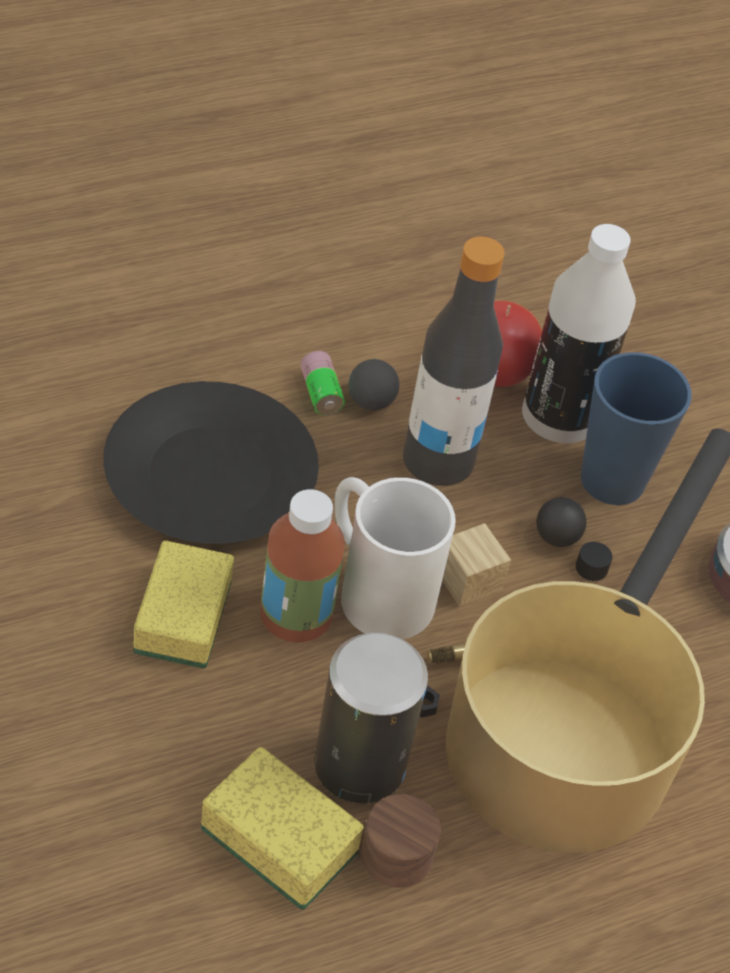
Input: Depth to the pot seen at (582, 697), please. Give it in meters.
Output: 1.38
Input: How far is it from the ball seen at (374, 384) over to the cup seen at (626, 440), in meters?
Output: 0.22
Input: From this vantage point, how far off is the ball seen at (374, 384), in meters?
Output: 1.52
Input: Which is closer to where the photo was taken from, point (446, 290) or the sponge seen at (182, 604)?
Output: sponge seen at (182, 604)
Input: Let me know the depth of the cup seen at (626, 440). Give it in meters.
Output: 1.44
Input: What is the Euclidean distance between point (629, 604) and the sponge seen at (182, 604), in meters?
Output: 0.32
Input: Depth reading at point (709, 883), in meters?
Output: 1.30
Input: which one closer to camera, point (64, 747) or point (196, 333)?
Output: point (64, 747)
